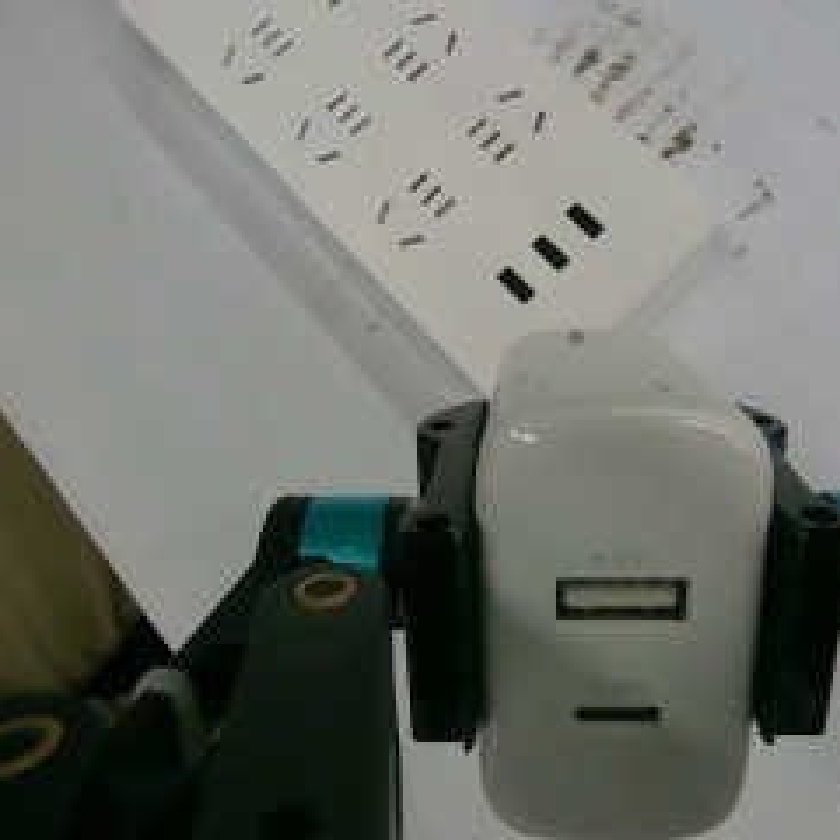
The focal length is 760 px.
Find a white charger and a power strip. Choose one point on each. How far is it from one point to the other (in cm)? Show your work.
White charger: at (624, 463), depth: about 7.5 cm
Power strip: at (523, 225), depth: about 22.7 cm
Offset in the image plane: about 6.2 cm
Depth offset = 22.7 - 7.5 = 15.2 cm
Distance = sqrt(offset in the image plane^2 + depth offset^2) = sqrt(6.2^2 + 15.2^2) = 16.4 cm
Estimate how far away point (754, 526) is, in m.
0.08
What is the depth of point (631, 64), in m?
0.26
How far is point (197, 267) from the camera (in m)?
0.27
